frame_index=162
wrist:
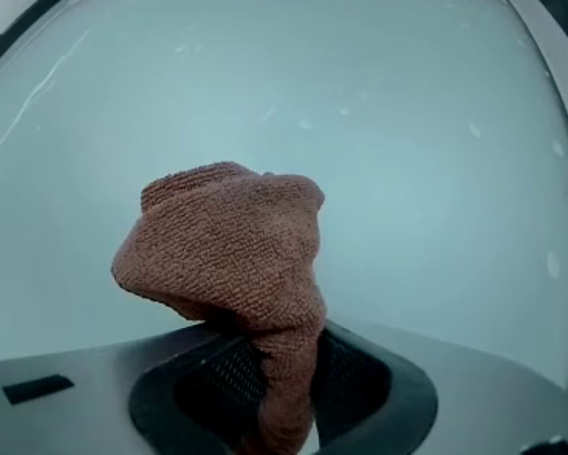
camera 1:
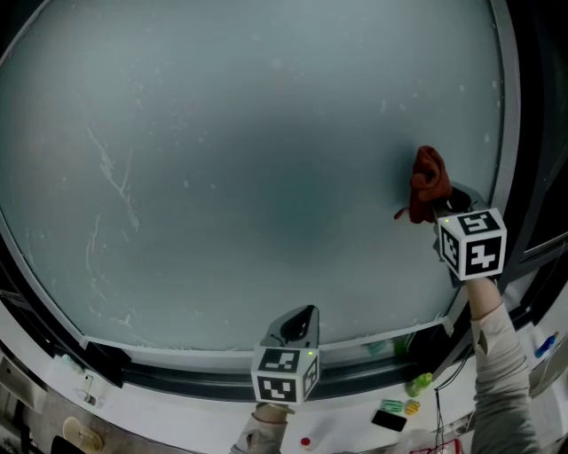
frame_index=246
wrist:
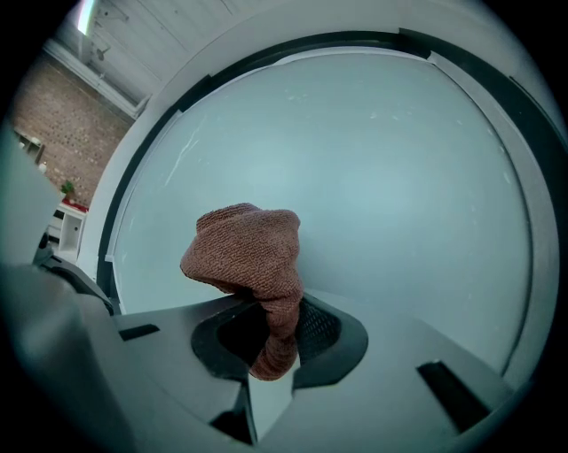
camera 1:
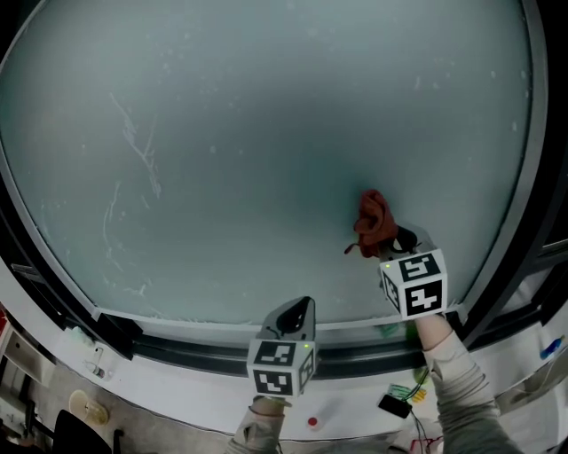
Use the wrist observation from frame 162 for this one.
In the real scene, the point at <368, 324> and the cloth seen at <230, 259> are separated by 8.9 centimeters, point to point.
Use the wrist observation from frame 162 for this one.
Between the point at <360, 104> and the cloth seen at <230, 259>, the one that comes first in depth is the cloth seen at <230, 259>.
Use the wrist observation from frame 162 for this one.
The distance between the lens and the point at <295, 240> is 7.7 centimeters.
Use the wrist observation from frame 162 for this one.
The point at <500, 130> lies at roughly 13.9 centimeters from the camera.
